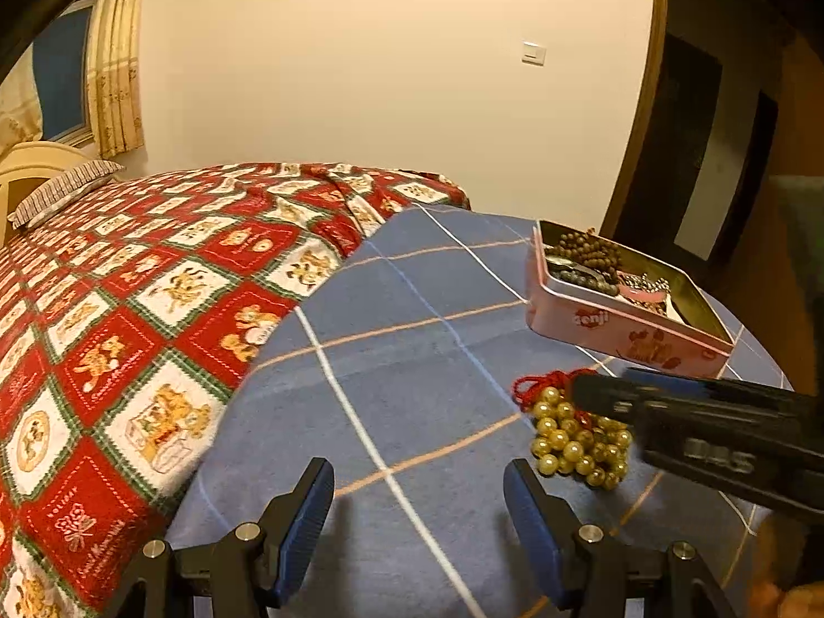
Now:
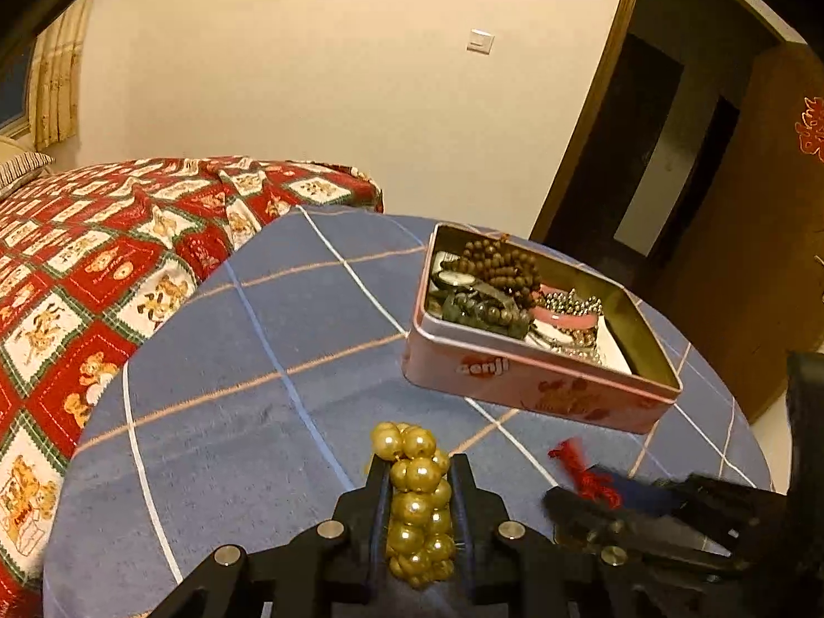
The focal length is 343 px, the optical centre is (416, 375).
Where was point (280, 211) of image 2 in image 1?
[394, 208]
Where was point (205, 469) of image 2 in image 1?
[391, 379]
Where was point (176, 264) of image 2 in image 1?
[318, 242]
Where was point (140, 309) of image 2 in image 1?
[289, 274]
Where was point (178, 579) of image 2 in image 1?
[377, 457]
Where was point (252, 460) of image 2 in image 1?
[429, 374]
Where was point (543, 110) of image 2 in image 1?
[599, 118]
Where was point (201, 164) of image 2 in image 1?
[303, 168]
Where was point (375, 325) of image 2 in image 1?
[499, 293]
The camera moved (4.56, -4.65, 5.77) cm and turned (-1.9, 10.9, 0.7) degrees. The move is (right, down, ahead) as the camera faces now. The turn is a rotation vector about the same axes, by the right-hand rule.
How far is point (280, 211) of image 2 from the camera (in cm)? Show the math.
Match in image 1: (394, 208)
Lens distortion: too large to triangulate
Depth by eye ≈ 33.7 cm
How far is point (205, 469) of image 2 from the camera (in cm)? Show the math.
Match in image 1: (391, 379)
Lens distortion: too large to triangulate
Depth by eye ≈ 13.0 cm
